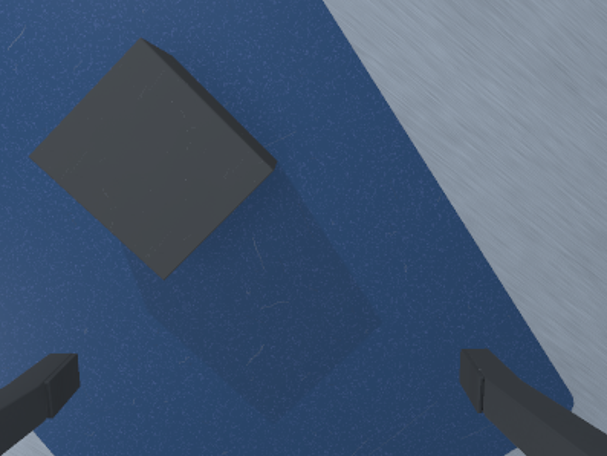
Point x=444, y=28 from the box located at x=155, y=158, distance? I need it in centimeters. Roughly is fine. Format: JSON
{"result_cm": 25}
Quick one: depth of point x=402, y=389? I need it in centimeters. Roughly is fine. Format: JSON
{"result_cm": 49}
Can you tell how far the box located at x=155, y=158 is from the camera? I need it in centimeters. Roughly is fine. Format: JSON
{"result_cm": 35}
Which has the larger depth value, point x=159, y=25 or point x=198, y=181? Format: JSON
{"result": "point x=159, y=25"}
